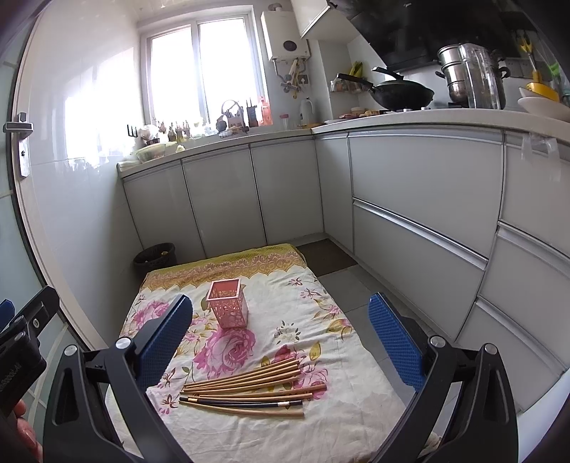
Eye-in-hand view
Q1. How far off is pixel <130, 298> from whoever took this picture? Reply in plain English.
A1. Pixel <130, 298> sits 896 millimeters from the camera.

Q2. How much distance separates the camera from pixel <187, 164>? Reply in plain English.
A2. Pixel <187, 164> sits 1126 millimeters from the camera.

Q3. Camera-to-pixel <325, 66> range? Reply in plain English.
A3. Looking through the camera, pixel <325, 66> is about 1293 millimeters away.

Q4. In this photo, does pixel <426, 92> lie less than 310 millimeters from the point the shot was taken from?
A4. nope

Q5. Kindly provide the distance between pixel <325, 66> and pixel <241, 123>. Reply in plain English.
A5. The estimated distance from pixel <241, 123> to pixel <325, 66> is 819 millimeters.

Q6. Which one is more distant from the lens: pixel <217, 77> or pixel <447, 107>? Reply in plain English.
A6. Depth comparison of pixel <217, 77> and pixel <447, 107>: the farther is pixel <217, 77>.

